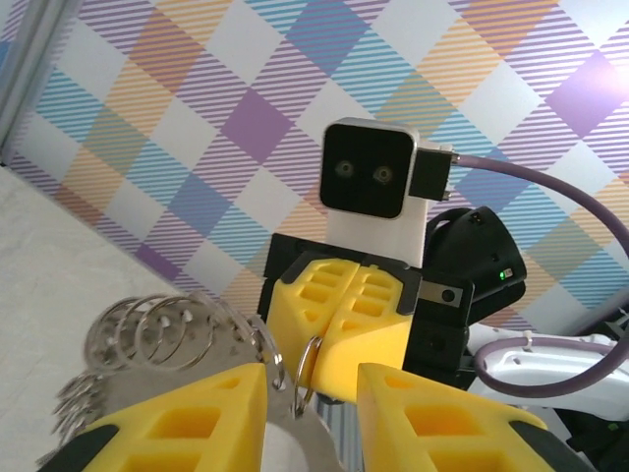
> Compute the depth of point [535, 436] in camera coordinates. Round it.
2 in or so.
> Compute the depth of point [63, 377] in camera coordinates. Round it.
17 in or so.
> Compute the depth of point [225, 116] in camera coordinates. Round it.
24 in or so.
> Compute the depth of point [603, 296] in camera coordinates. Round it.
27 in or so.
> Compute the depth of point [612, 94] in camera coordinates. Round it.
22 in or so.
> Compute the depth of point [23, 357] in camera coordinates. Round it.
17 in or so.
